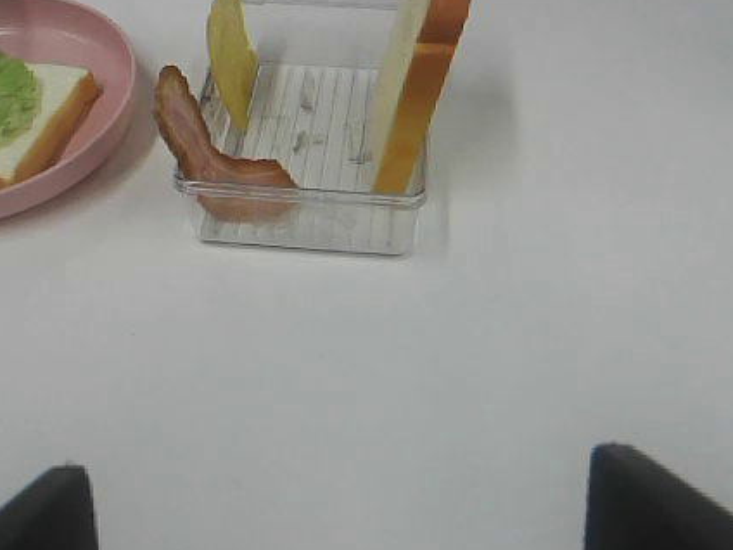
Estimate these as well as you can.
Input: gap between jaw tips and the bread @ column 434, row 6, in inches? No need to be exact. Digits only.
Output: 13
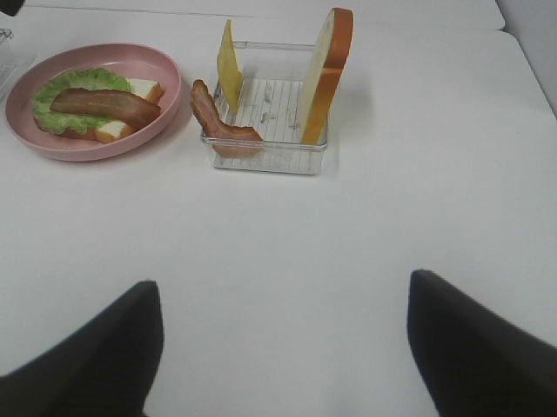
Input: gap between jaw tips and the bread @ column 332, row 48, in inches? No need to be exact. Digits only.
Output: 13
